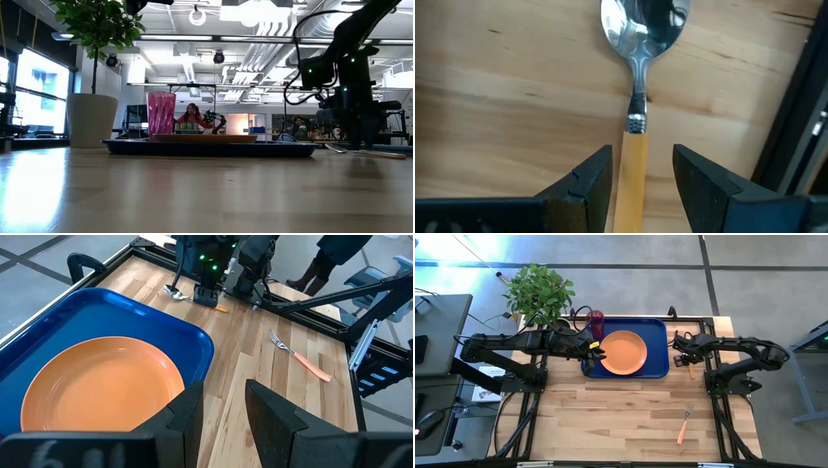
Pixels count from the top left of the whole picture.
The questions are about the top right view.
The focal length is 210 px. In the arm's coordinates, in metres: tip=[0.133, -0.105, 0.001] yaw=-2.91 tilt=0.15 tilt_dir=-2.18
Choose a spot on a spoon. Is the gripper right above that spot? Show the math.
Spoon: at (638, 39)
Where the gripper would land: (640, 145)
Error right in the picture ≈ -0.002 m
Error up in the picture ≈ 0.057 m
Picture right, in the arm's axes = (cos(yaw), sin(yaw)) = (cos(-2.91), sin(-2.91)) = (-0.973, -0.230)
Picture up, in the arm's axes = (-sin(yaw), cos(yaw)) = (0.230, -0.973)
Move = error right * picture right + error up * picture up = -0.002 * (-0.973, -0.230) + 0.057 * (0.230, -0.973) = (0.015, -0.055) m
Goal = tip + move = (0.133, -0.105) + (0.015, -0.055) = (0.148, -0.160) m
Distance to move = sqrt(0.015^2 + (-0.055)^2) = 0.057 m
Lined up (within 0.02 m)? 0.057 >= 0.02, so no
